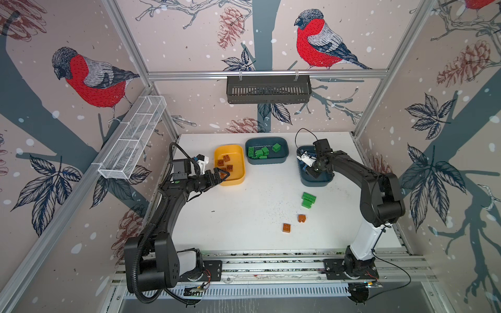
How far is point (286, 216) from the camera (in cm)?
89.7
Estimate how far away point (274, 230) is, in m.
0.86
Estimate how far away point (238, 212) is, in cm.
91.0
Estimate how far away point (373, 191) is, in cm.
48.0
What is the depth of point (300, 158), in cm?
91.8
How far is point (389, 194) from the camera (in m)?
0.55
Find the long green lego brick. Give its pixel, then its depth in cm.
(251, 149), 114.4 cm
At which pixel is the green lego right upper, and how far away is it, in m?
(308, 197), 0.942 m
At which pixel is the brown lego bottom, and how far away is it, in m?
(286, 227), 0.840 m
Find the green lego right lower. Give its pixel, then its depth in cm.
(306, 203), 92.6 cm
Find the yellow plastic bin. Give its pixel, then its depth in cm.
(230, 158), 110.9 cm
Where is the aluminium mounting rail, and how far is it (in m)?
(276, 268), 0.761 m
